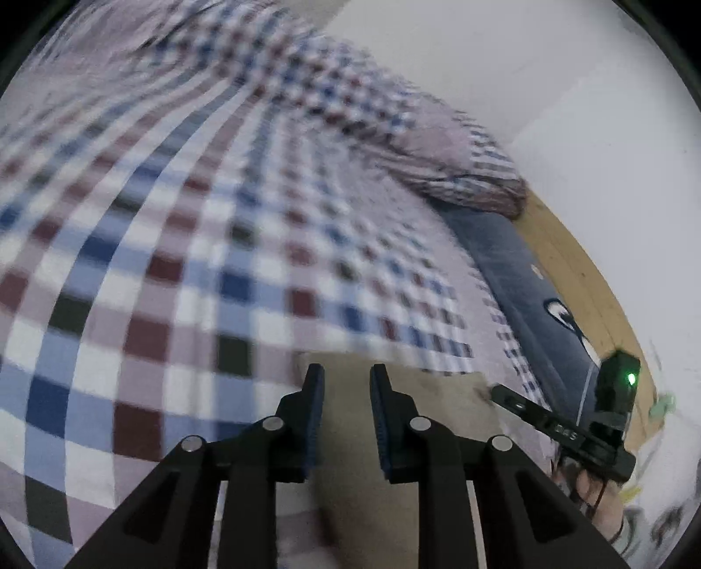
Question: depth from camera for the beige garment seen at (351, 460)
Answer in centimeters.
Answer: 13.3 centimeters

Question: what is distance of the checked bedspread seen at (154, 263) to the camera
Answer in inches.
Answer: 4.9 inches

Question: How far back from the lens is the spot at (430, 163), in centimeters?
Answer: 65.8 centimeters

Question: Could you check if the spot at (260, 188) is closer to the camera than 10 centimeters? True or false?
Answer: False

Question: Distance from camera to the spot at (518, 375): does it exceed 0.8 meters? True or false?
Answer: False

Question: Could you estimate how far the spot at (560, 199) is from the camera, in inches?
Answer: 33.2 inches

